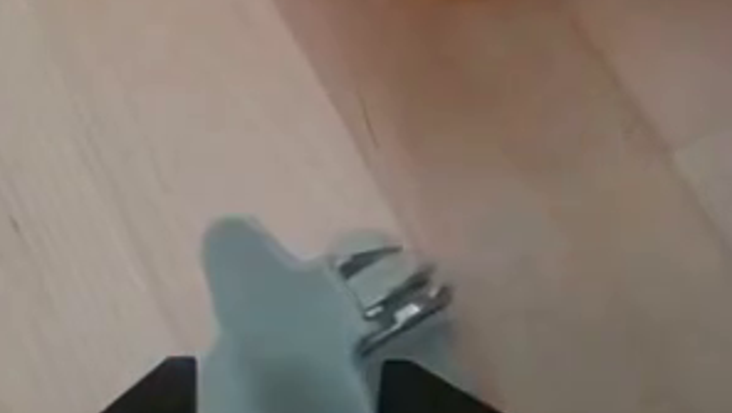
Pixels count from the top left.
Seen from the camera, the grey-blue stapler remover located at <285, 342> lies at a depth of 14.3 cm.
The range from the camera to the spot at pixel <246, 48> is 16.5 cm.
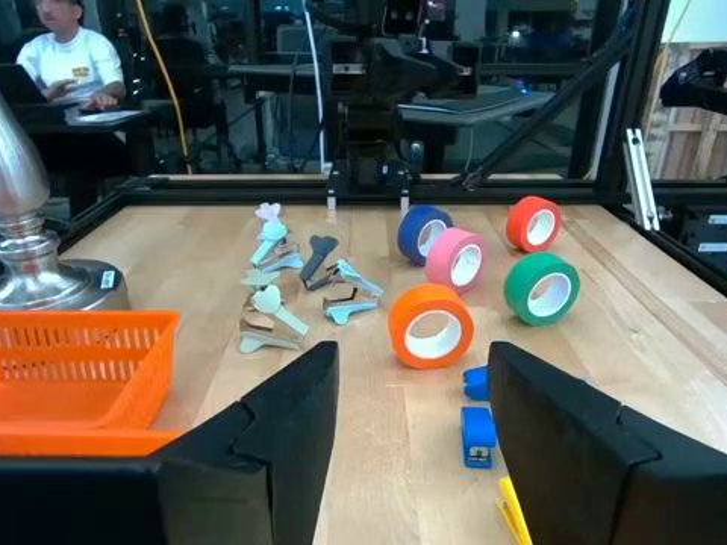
Seen from the camera, the orange roll located at <430, 327> lies at a depth of 39.0 cm.
The range from the camera to the spot at pixel <306, 445> is 7.7 cm.
